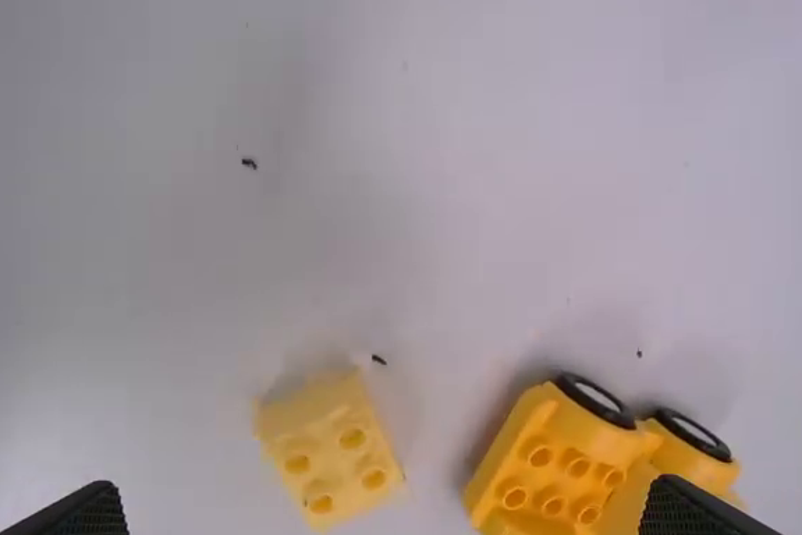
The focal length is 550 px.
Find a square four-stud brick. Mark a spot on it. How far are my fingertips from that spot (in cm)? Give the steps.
Where the fingertips would meet: pixel (386, 509), depth ≈ 9.5 cm
Square four-stud brick: pixel (333, 450), depth ≈ 14.8 cm
Forward = object depth - fingertip depth = 14.8 - 9.5 = 5.3 cm
Right of the fingertips ≈ -1.4 cm
Down from the fingertips ≈ 0.3 cm
Distance = √(forward² + right² + down²) = √(5.3² + (-1.4)² + 0.3²) = 5.5 cm
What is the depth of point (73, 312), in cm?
14.0
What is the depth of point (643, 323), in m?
0.185
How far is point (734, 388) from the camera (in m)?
0.207
